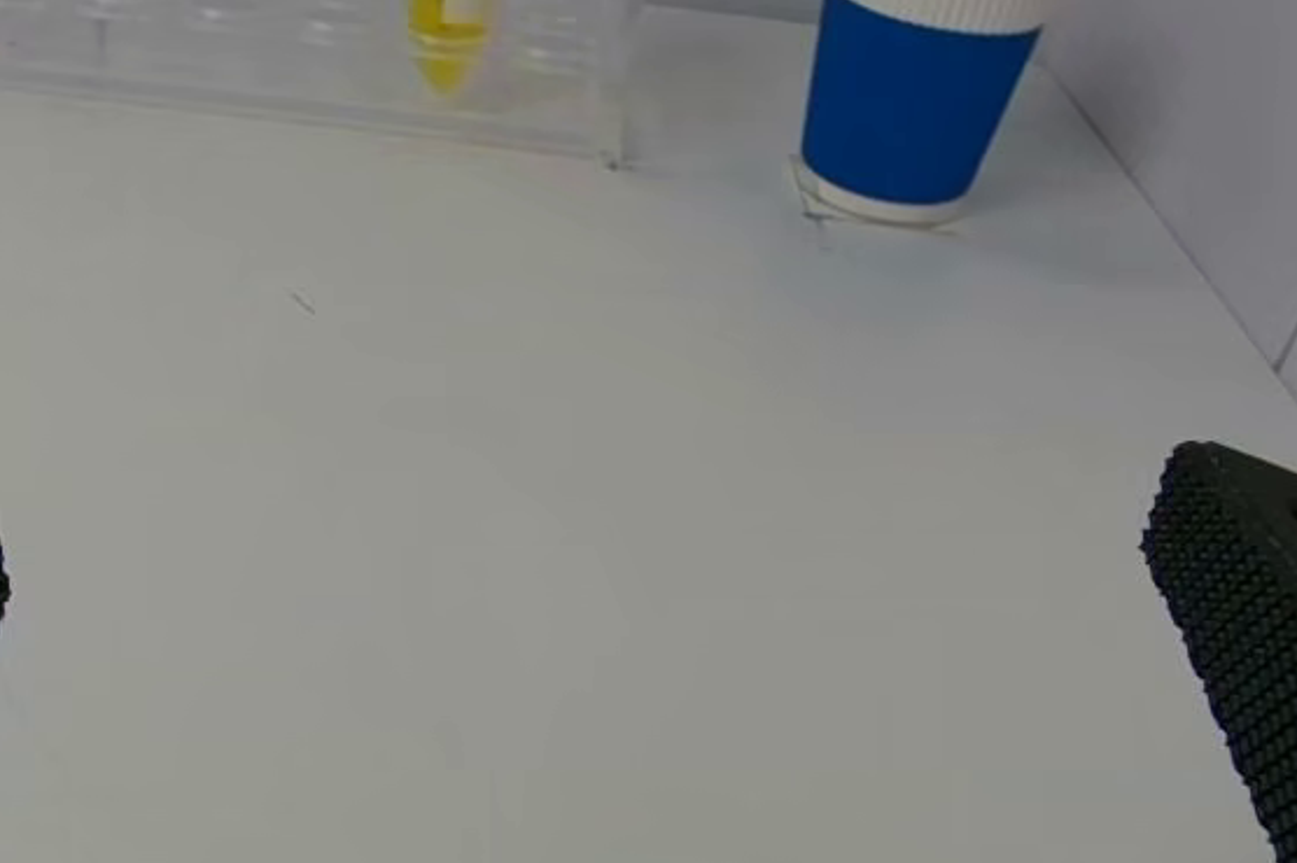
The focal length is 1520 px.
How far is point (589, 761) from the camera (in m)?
0.30
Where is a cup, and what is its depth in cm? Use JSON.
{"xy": [927, 12], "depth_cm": 45.7}
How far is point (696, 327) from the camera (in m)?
0.44
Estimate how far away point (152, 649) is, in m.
0.31
